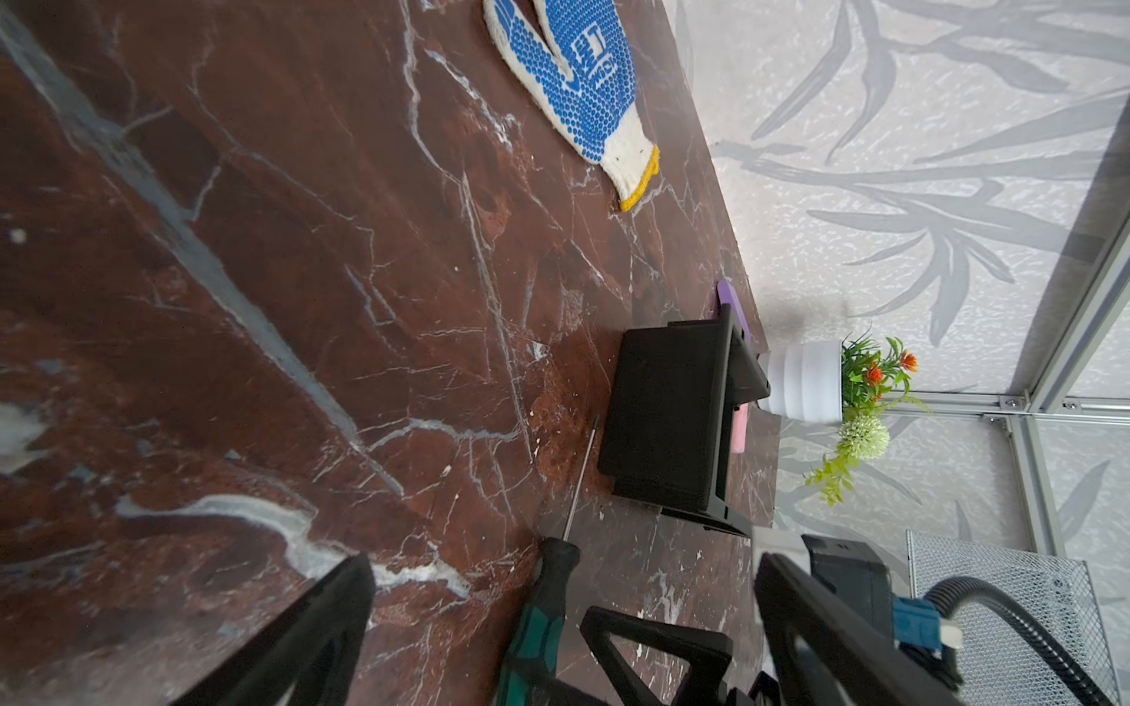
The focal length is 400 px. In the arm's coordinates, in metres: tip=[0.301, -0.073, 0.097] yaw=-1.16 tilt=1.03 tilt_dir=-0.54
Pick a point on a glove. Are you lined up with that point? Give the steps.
Glove: at (581, 79)
Going straight down, the gripper lands at: (368, 509)
Gap right in the picture: about 0.119 m
Gap up in the picture: about 0.215 m
Picture right, in the arm's axes = (cos(yaw), sin(yaw)) = (cos(-1.16), sin(-1.16)) = (0.399, -0.917)
Picture up, in the arm's axes = (-sin(yaw), cos(yaw)) = (0.917, 0.399)
Move = gap right * picture right + gap up * picture up = 0.119 * (0.399, -0.917) + 0.215 * (0.917, 0.399) = (0.245, -0.023) m
New position = tip + move = (0.301, -0.073) + (0.245, -0.023) = (0.546, -0.096) m
Distance to move = sqrt(0.245^2 + (-0.023)^2) = 0.246 m
Lined up (within 0.02 m)? 0.246 >= 0.02, so no
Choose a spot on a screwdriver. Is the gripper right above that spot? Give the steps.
Screwdriver: at (548, 598)
Going straight down, the gripper lands at: (368, 509)
Gap right in the picture: about 0.085 m
Gap up in the picture: about -0.060 m
Picture right, in the arm's axes = (cos(yaw), sin(yaw)) = (cos(-1.16), sin(-1.16)) = (0.399, -0.917)
Picture up, in the arm's axes = (-sin(yaw), cos(yaw)) = (0.917, 0.399)
Move = gap right * picture right + gap up * picture up = 0.085 * (0.399, -0.917) + (-0.060) * (0.917, 0.399) = (-0.021, -0.102) m
New position = tip + move = (0.301, -0.073) + (-0.021, -0.102) = (0.280, -0.175) m
Distance to move = sqrt((-0.021)^2 + (-0.102)^2) = 0.104 m
Lined up (within 0.02 m)? 0.104 >= 0.02, so no
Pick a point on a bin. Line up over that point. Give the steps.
Bin: at (667, 422)
Going straight down, the gripper lands at: (368, 509)
Gap right in the picture: about 0.163 m
Gap up in the picture: about 0.018 m
Picture right, in the arm's axes = (cos(yaw), sin(yaw)) = (cos(-1.16), sin(-1.16)) = (0.399, -0.917)
Picture up, in the arm's axes = (-sin(yaw), cos(yaw)) = (0.917, 0.399)
Move = gap right * picture right + gap up * picture up = 0.163 * (0.399, -0.917) + 0.018 * (0.917, 0.399) = (0.082, -0.142) m
New position = tip + move = (0.301, -0.073) + (0.082, -0.142) = (0.383, -0.215) m
Distance to move = sqrt(0.082^2 + (-0.142)^2) = 0.164 m
Already lined up (within 0.02 m)? 0.164 >= 0.02, so no
